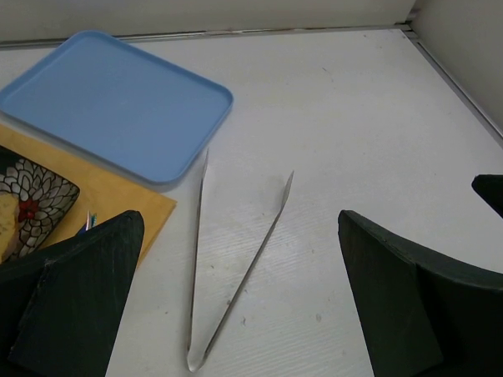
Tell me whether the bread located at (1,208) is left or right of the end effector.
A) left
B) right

A) left

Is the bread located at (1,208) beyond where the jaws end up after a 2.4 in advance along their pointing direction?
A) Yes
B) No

A) Yes

